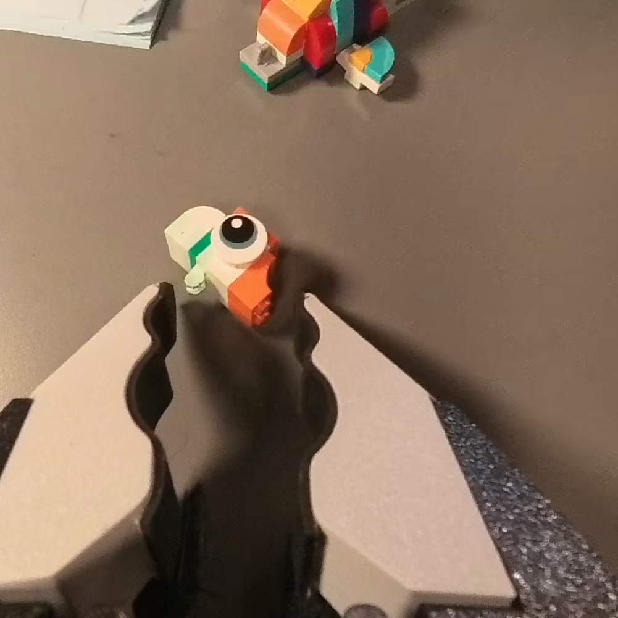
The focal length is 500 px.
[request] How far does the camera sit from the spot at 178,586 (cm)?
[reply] 12.1 centimeters.
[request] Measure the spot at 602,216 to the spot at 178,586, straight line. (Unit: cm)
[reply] 17.7 centimeters.
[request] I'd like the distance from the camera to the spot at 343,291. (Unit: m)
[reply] 0.163 meters.
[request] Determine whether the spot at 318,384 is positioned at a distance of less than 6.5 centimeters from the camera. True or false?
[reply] False.
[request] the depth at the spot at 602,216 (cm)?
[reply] 18.6 centimeters.
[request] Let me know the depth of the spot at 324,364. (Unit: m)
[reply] 0.104 meters.
